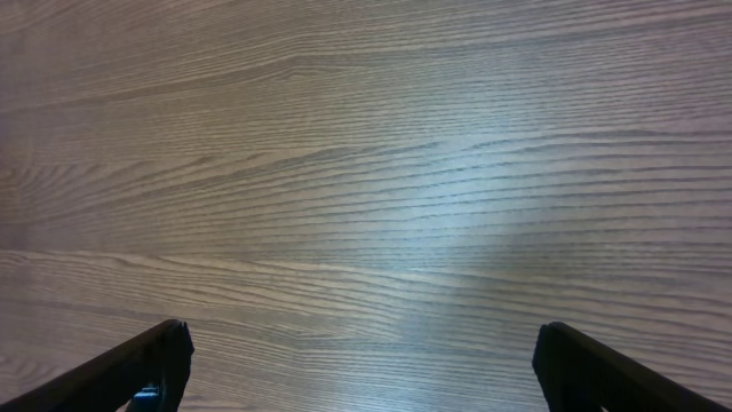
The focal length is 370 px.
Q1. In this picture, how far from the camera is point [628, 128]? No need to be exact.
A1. 30 cm

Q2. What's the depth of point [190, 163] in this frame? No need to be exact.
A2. 44 cm

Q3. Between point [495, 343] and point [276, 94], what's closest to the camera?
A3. point [495, 343]

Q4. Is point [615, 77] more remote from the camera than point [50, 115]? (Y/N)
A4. N

